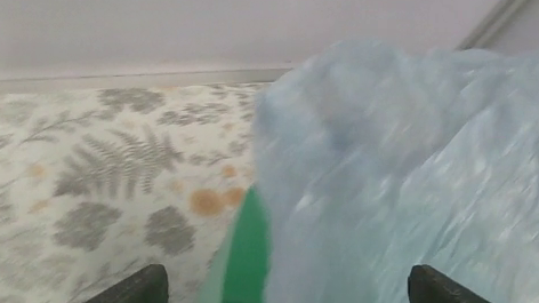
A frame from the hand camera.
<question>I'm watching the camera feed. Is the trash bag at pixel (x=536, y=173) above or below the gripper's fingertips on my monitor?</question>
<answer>In the image, the trash bag at pixel (x=536, y=173) is above the gripper's fingertips.</answer>
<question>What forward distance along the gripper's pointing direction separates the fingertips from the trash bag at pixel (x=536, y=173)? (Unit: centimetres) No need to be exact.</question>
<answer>Roughly 8 centimetres ahead of the tips.</answer>
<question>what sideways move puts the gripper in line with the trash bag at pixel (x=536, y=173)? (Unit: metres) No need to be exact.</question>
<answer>Maybe 0.11 metres right.</answer>
